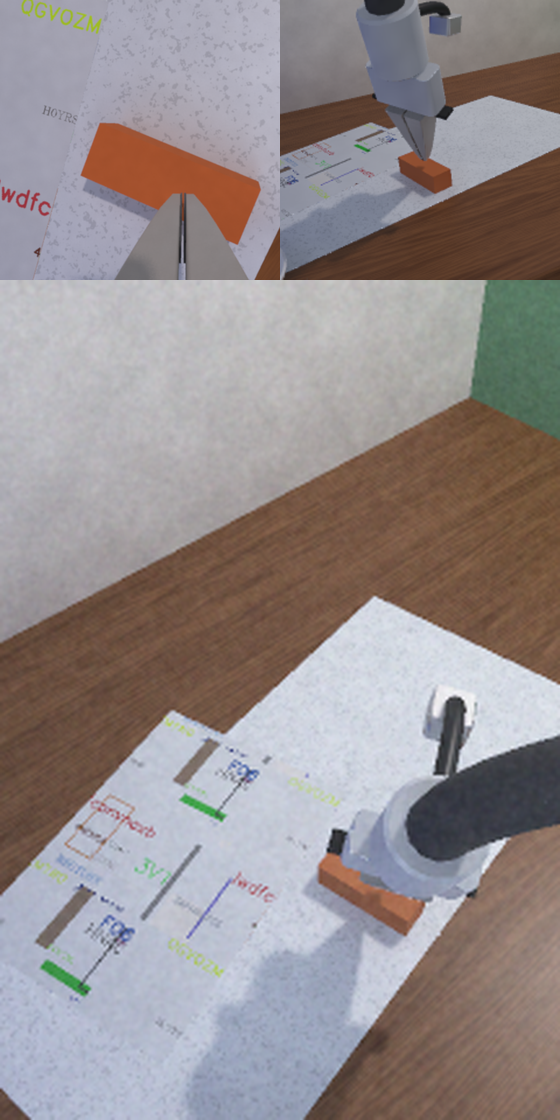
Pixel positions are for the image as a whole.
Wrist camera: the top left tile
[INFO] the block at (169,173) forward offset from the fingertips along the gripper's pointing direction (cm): 1.8
